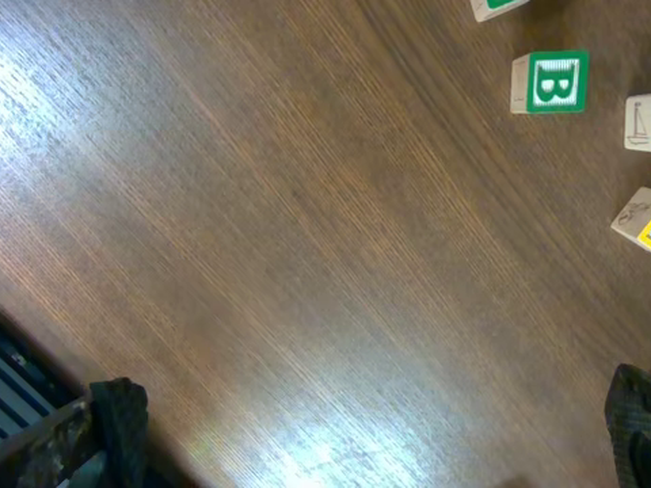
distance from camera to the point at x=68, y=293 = 32.3 cm
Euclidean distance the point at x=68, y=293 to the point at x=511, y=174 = 31.0 cm
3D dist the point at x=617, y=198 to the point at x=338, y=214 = 17.4 cm
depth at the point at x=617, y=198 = 25.7 cm
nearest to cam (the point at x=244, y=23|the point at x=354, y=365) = the point at x=244, y=23
